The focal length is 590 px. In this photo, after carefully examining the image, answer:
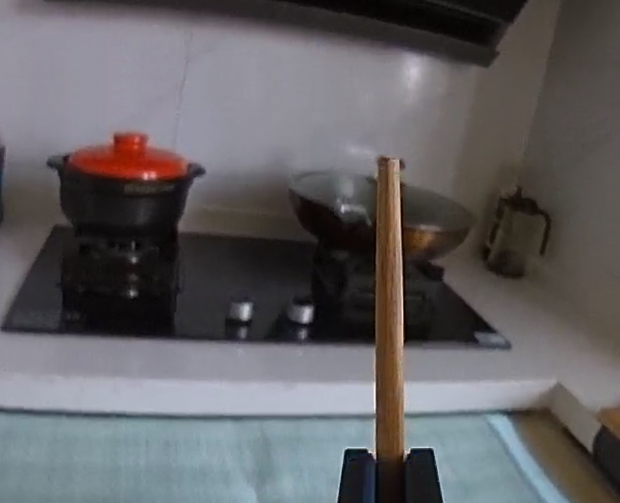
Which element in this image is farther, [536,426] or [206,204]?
[206,204]

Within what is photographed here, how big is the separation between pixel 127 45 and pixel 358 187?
20.94 inches

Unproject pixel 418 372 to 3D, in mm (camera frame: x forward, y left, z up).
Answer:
(779, -145, -162)

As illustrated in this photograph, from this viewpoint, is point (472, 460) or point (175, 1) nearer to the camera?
point (472, 460)

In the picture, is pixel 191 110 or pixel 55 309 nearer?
pixel 55 309

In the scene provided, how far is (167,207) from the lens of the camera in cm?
88.0

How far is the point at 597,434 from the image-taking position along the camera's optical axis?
2.304 feet

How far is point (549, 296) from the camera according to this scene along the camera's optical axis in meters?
1.16

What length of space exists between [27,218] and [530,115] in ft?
3.68

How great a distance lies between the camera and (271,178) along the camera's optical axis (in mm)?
1225

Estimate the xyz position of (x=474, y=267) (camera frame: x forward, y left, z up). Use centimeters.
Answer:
(126.6, -35.7, -3.3)

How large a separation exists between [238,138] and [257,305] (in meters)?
0.43

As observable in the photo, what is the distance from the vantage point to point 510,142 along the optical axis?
1.31 metres

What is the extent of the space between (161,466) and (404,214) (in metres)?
0.52

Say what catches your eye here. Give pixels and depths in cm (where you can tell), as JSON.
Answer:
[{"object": "wok", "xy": [431, 232], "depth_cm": 90.0}, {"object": "wooden chopstick", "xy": [388, 333]}]

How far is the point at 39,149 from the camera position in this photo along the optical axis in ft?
3.56

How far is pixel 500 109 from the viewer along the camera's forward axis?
1278 millimetres

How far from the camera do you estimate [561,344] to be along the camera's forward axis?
0.94 meters
